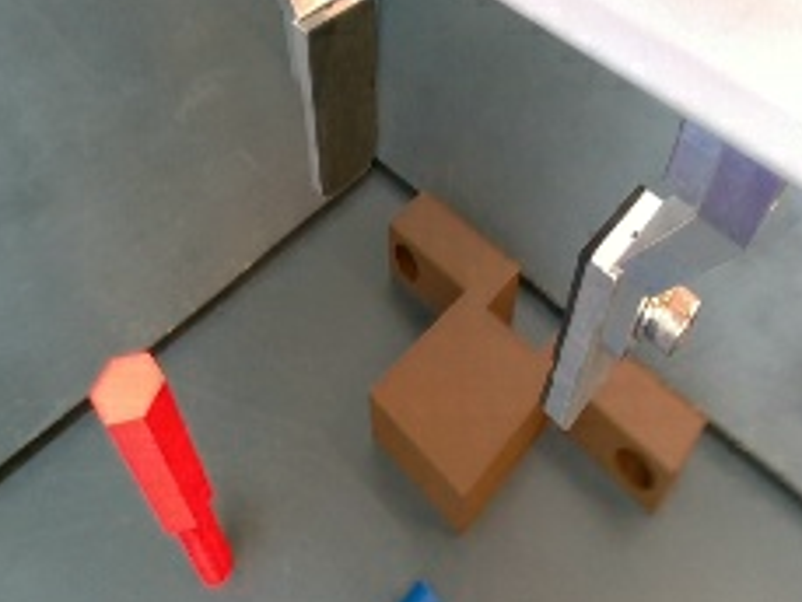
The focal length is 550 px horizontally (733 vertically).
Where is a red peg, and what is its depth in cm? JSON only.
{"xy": [131, 397], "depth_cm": 16.9}
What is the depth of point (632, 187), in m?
0.296
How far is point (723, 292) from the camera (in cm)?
27.4
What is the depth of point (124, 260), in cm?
29.4
